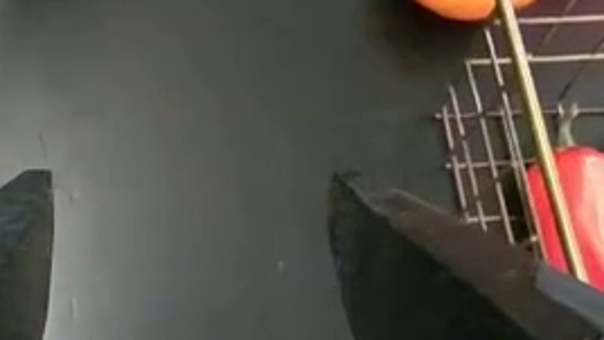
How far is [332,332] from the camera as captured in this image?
0.336 m

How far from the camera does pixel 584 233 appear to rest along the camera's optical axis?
1.106 ft

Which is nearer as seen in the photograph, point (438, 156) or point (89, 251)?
point (89, 251)

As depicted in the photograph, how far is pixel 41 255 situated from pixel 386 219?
0.141 ft

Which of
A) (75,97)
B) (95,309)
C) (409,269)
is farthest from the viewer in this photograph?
(75,97)

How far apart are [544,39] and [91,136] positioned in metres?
0.227

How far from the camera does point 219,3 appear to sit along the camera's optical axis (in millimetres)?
369

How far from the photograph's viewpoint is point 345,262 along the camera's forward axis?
10.7 cm

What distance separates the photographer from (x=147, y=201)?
1.093 feet

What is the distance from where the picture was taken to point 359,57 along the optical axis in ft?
1.236

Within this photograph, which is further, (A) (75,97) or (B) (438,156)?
(B) (438,156)

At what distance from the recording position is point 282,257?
0.340m

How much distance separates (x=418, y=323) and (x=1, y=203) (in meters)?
0.051

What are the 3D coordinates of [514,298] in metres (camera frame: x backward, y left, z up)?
(-0.076, -0.019, -0.012)

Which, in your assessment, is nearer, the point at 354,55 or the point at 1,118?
the point at 1,118

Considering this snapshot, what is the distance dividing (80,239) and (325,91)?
0.137m

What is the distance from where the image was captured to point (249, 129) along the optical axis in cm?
35.4

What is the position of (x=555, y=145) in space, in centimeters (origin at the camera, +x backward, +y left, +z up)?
(-38.5, -11.7, 1.3)

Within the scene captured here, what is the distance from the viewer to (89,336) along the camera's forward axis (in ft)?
1.022

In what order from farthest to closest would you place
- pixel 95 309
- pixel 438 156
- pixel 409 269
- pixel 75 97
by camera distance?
pixel 438 156 > pixel 75 97 > pixel 95 309 > pixel 409 269

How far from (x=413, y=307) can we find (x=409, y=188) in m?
0.275

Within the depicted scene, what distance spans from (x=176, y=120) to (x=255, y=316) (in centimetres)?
9.6

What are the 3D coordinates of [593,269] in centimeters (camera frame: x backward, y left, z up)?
(-33.4, -11.4, -3.8)
